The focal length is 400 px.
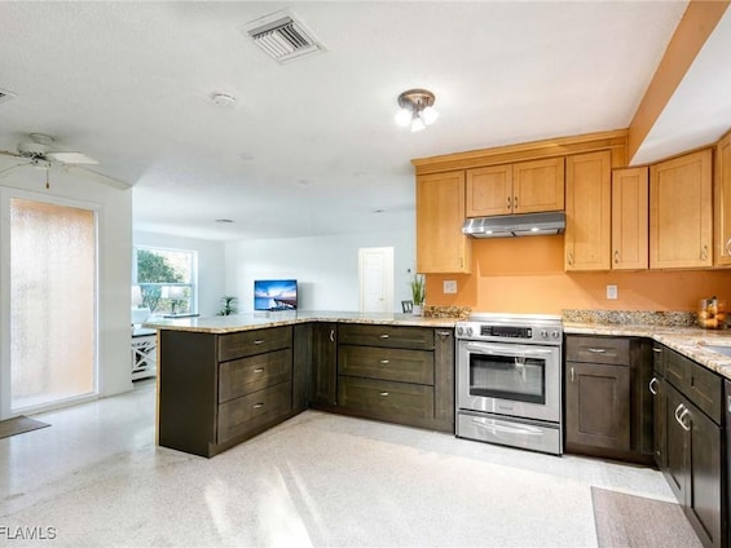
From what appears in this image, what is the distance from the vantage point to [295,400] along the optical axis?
3646 mm

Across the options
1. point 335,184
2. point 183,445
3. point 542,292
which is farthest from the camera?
point 335,184

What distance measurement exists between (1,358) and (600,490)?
4.86 meters

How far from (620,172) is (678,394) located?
1.74 meters

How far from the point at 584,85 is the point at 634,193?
114 cm

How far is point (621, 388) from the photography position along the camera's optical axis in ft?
8.60

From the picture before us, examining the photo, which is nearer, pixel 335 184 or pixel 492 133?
pixel 492 133

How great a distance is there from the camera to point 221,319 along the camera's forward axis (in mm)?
3415

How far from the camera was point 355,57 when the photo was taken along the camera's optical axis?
205 centimetres

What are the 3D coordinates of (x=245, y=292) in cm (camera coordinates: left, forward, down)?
(281, 954, 44)

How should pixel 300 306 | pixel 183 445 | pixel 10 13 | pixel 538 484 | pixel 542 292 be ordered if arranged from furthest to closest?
pixel 300 306
pixel 542 292
pixel 183 445
pixel 538 484
pixel 10 13

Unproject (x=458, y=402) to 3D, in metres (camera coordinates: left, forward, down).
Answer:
(-0.74, 3.14, 1.01)

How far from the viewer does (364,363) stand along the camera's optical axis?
11.6 ft

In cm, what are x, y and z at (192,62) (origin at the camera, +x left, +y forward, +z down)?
(90, 214, -111)

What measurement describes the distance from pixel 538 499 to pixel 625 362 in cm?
108

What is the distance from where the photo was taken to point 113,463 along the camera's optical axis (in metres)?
2.77

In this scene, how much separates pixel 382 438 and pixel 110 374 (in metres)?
3.23

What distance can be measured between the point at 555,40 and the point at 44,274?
476 centimetres

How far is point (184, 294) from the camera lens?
8.77 m

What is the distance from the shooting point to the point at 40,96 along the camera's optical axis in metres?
2.55

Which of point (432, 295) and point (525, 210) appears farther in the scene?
point (432, 295)

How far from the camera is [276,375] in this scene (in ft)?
11.1

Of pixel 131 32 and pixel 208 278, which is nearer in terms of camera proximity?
pixel 131 32
